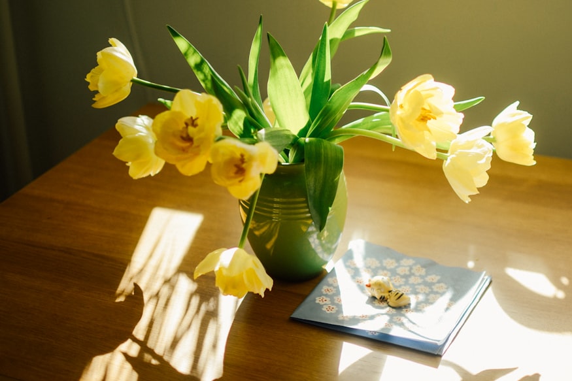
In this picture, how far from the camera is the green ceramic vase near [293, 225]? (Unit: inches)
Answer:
51 inches
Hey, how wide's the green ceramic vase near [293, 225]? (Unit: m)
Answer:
0.14 metres
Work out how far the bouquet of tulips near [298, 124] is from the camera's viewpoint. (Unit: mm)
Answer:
1281 millimetres
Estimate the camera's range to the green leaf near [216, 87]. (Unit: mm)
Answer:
1248 millimetres
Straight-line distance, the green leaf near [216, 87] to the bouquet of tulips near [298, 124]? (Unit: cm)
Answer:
11 centimetres
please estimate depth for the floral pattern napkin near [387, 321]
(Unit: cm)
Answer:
128 centimetres
